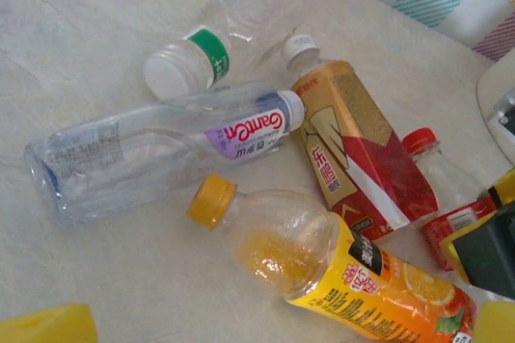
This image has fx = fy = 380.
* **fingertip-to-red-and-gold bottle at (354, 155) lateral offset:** right 5 centimetres
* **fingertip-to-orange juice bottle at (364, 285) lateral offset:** right 5 centimetres
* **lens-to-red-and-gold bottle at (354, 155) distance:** 27 centimetres
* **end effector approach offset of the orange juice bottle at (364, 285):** 10 centimetres
